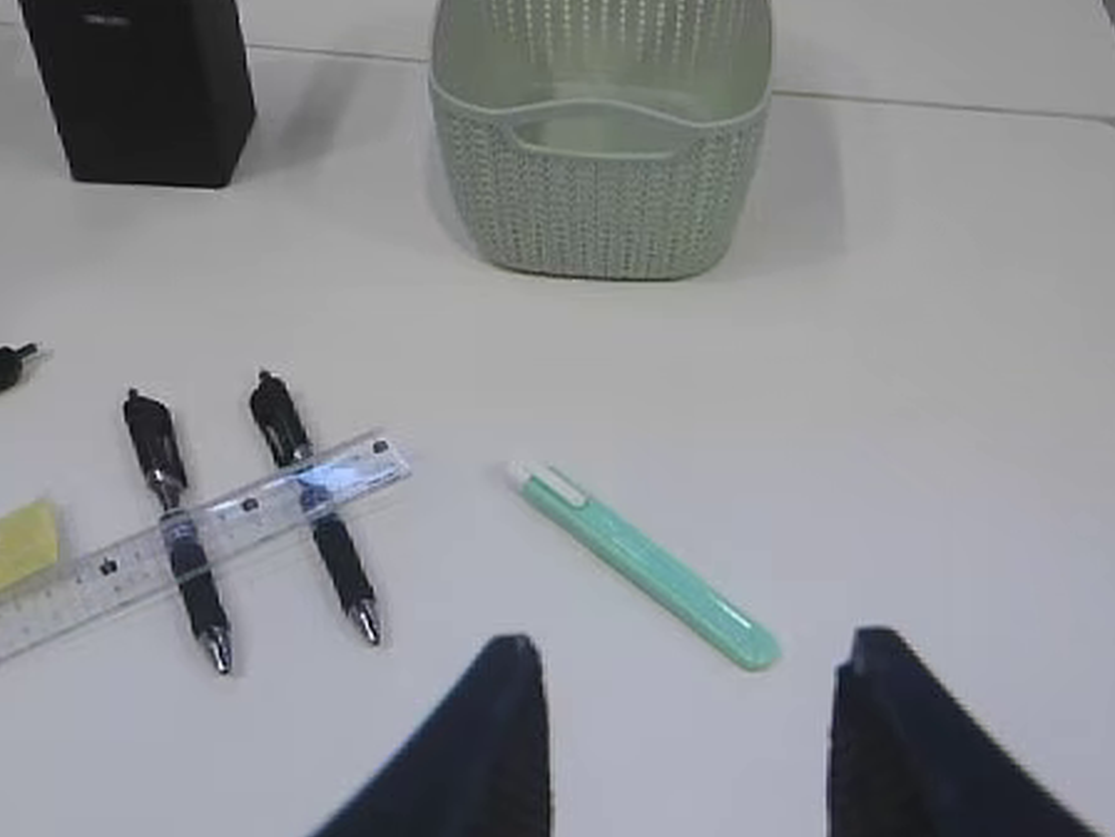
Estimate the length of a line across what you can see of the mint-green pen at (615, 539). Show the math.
True size ~ 12.5 cm
Opposite edges: (518, 464), (773, 663)
Size in pixels = sqrt((773 - 518)**2 + (663 - 464)**2) = 323 px
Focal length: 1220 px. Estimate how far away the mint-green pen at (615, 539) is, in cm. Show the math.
Depth = focal length * true size / size in pixels = 1220 * 12.5 / 323 = 47.2 cm
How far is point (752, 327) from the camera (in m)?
0.561
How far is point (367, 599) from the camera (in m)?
0.425
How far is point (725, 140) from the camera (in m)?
0.517
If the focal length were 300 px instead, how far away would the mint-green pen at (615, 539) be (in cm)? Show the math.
Depth = focal length * true size / size in pixels = 300 * 12.5 / 323 = 11.6 cm
